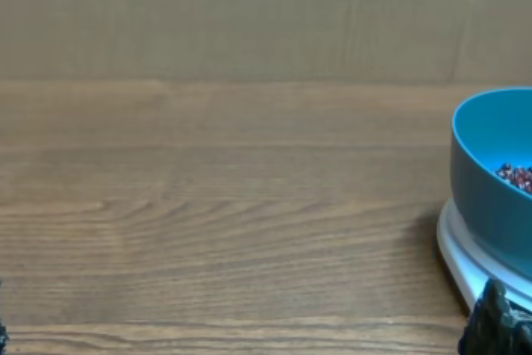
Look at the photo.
**How far is the bowl located at x=525, y=127 from the end effector fingertips in millimeters?**
Estimated at 340mm.

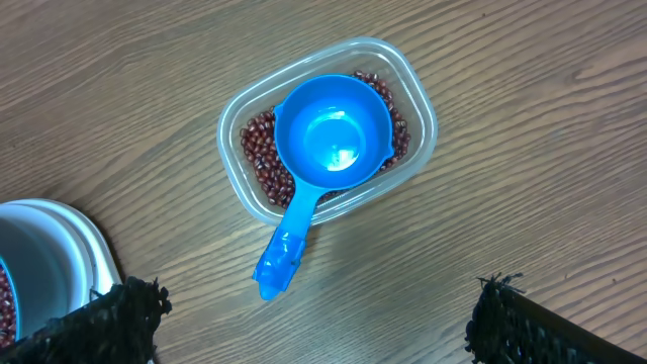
**How far is the bowl located at x=367, y=55 from the end effector fingertips in millimeters?**
Estimated at 214mm.

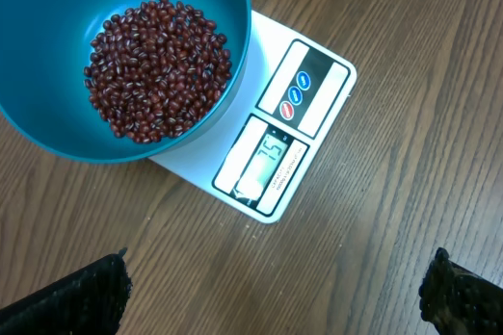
**How far is the display located at x=266, y=158 from the end effector fingertips in millimeters?**
Estimated at 165mm.

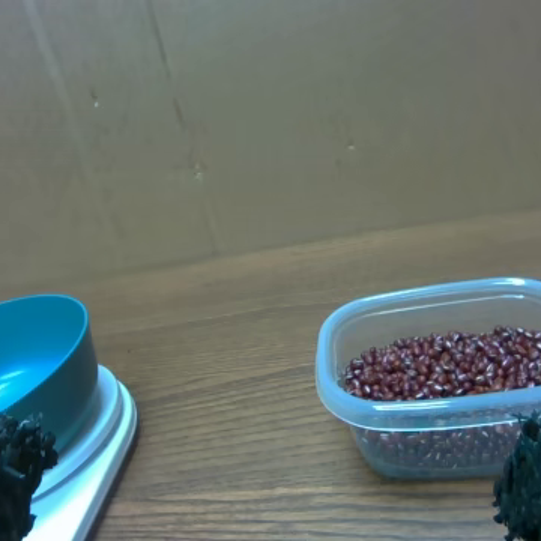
**How far is the bowl located at x=442, y=438 from the end effector fingertips in millimeters?**
Estimated at 186mm.

